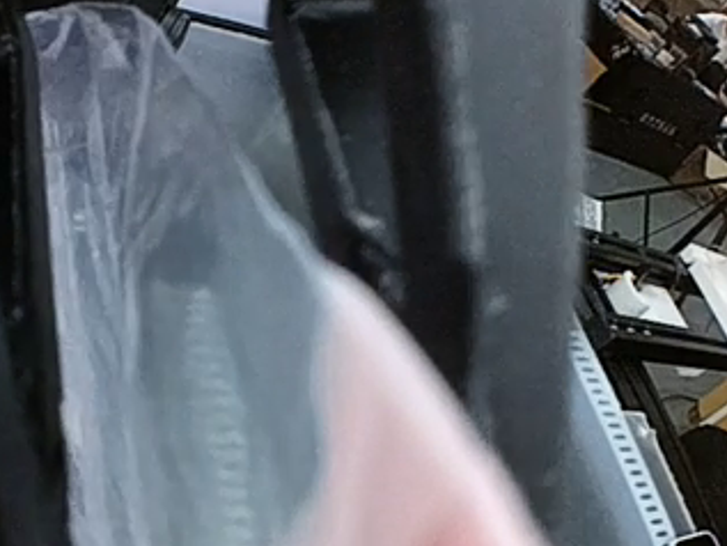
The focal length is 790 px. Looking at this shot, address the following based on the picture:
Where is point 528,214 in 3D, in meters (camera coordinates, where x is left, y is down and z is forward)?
(-0.013, -0.005, 0.059)

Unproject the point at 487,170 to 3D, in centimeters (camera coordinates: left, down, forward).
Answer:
(-0.9, -0.8, 5.8)

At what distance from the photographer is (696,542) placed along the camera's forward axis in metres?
0.59

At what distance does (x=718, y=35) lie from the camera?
3.93 metres

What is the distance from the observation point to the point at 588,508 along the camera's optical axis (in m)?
0.54

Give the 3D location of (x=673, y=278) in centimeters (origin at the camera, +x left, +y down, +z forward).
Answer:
(-36.6, -0.2, 88.6)

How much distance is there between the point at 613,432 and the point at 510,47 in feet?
2.04

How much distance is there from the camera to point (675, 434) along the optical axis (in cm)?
69.2

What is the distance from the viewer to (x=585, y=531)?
52.6 centimetres

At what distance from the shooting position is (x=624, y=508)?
0.57 meters

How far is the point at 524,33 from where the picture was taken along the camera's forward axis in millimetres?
55

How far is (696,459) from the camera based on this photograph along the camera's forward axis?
2.672 feet

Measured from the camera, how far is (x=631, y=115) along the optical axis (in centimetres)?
353.2
